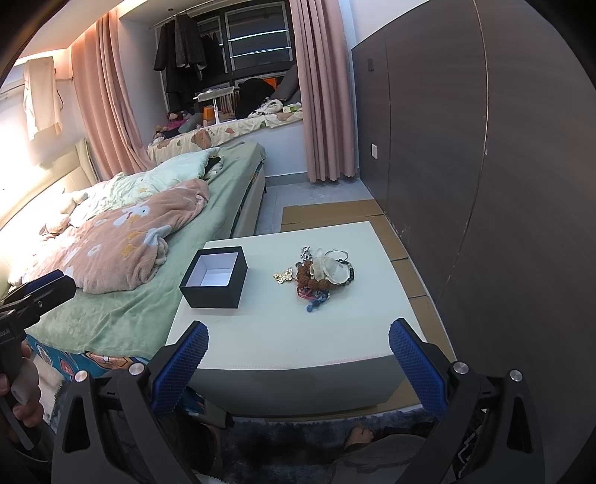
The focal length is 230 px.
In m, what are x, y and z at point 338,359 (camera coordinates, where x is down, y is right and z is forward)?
(0.153, 0.060, 0.307)

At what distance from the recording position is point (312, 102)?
4.745ft

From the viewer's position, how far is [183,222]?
70.6 cm

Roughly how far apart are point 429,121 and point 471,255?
537 millimetres

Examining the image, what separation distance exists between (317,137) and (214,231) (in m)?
1.321

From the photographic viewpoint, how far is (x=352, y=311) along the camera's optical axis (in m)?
0.375

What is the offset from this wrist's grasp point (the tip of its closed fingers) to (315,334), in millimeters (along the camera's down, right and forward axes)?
(90, 27, 221)

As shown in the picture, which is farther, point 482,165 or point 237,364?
point 482,165

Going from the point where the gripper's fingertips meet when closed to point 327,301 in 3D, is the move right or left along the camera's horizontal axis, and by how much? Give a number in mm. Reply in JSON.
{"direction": "right", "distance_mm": 52}

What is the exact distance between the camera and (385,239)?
1.228 m

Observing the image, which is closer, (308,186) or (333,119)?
(333,119)

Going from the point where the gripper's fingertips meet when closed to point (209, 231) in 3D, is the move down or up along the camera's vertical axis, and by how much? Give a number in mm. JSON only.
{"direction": "up", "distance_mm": 110}

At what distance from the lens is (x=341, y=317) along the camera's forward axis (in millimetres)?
368

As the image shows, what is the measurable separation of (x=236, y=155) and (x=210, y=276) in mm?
1184

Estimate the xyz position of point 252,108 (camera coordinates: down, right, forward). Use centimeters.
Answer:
(-138.5, -43.0, 181.3)

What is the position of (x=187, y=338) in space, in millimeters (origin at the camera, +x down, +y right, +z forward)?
(38, -50, 90)

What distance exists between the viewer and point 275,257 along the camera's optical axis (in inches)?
20.37

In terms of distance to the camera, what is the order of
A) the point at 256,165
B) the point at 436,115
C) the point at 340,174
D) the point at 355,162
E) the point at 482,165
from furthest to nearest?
the point at 340,174 > the point at 355,162 > the point at 256,165 > the point at 436,115 > the point at 482,165

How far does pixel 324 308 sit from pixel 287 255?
17.5 cm

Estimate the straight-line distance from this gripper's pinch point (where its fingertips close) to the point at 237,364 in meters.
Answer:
0.250

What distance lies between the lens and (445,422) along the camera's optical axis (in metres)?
0.042

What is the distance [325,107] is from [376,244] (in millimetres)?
1459

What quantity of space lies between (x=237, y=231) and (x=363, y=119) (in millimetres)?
1319

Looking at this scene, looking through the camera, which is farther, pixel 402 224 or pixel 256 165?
pixel 256 165

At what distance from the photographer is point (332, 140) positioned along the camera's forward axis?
163.3cm

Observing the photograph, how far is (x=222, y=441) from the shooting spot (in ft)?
1.690

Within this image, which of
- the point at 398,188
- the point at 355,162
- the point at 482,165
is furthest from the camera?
the point at 355,162
